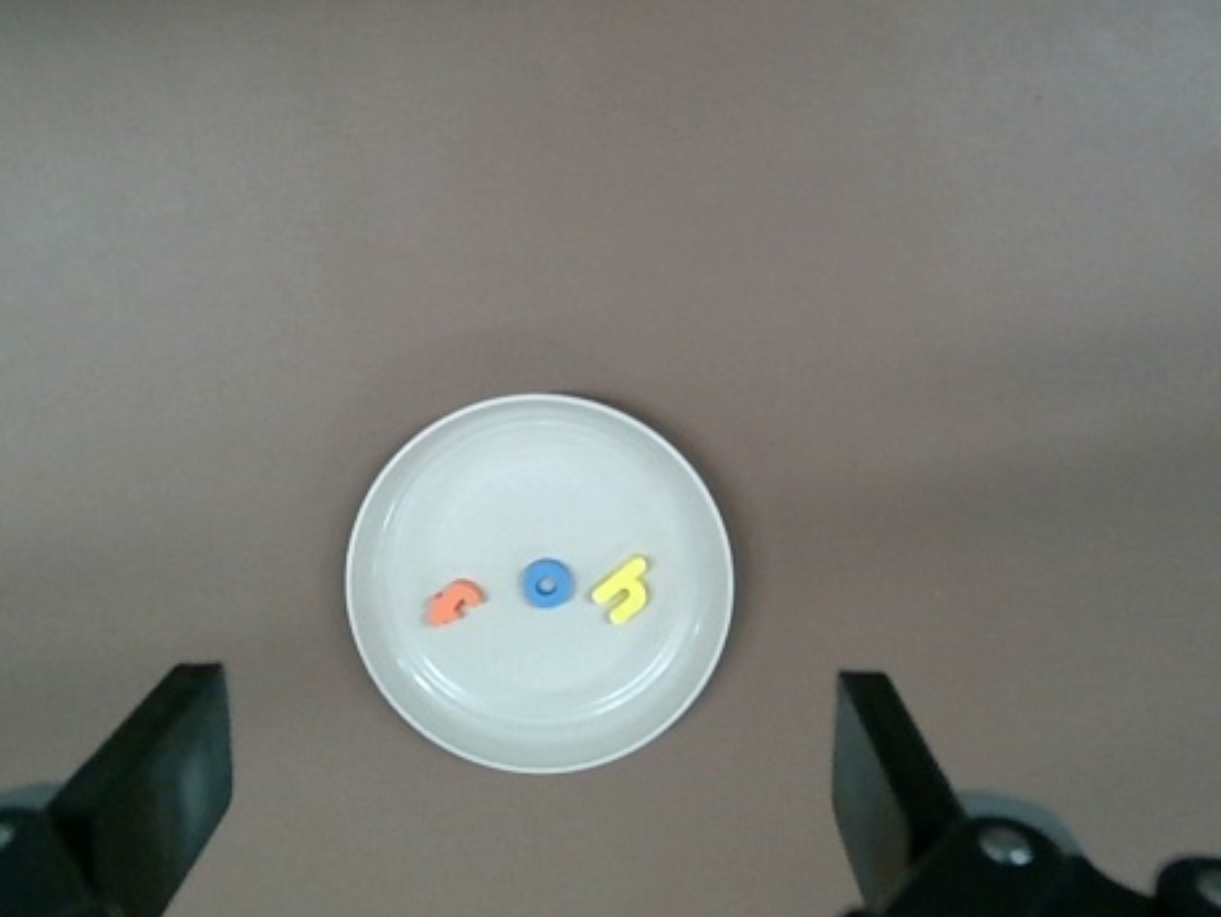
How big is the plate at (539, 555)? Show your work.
Real span ≈ 19.8 cm
Edges: (347, 583), (731, 583)
Span in the image = 731 - 347 = 384 px
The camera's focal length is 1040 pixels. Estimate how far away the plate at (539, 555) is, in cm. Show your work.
Distance = focal length · real span / span in the image = 1040 · 19.8 / 384 = 53.6 cm
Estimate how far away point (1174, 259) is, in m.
0.537
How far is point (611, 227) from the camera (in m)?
0.540
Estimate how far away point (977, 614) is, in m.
0.548
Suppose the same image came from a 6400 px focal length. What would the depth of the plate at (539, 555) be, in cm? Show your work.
Distance = focal length · real span / span in the image = 6400 · 19.8 / 384 = 330.0 cm
